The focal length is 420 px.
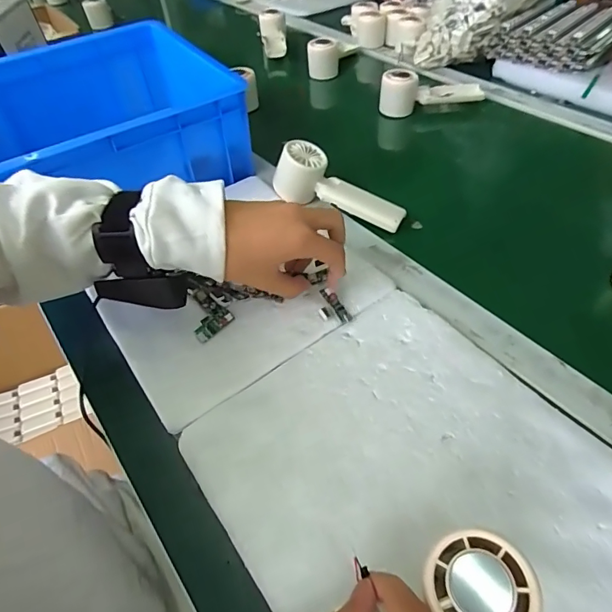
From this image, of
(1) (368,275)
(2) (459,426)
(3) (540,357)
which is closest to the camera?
(2) (459,426)

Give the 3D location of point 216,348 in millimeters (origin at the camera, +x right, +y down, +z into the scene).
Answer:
(-80, 39, 381)

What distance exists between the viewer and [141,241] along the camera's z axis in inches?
12.27

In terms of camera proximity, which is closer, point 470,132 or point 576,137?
point 576,137

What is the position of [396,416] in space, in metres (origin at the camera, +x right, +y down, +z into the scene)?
(0.071, 0.087, 0.329)

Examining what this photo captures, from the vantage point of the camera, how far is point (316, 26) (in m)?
1.021

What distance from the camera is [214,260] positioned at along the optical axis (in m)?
0.326

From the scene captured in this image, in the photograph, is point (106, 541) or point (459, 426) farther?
point (459, 426)

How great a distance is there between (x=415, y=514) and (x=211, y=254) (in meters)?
0.235

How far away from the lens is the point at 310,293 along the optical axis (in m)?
0.421

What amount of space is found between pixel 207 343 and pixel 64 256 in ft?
0.429

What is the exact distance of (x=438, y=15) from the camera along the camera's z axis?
2.508 feet

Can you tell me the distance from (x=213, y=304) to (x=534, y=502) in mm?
307

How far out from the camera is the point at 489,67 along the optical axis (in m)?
0.751

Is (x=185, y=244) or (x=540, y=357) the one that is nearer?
(x=185, y=244)

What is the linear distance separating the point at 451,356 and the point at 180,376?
234mm

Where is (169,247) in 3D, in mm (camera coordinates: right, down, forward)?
(-99, -42, 313)

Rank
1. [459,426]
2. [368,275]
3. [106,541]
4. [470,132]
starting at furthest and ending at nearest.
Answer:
[470,132]
[368,275]
[459,426]
[106,541]

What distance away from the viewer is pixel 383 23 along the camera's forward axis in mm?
866

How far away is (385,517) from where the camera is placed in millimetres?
281

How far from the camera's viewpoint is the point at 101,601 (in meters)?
0.270

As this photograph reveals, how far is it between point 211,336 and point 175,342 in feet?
0.104

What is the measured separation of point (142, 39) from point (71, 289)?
423 mm
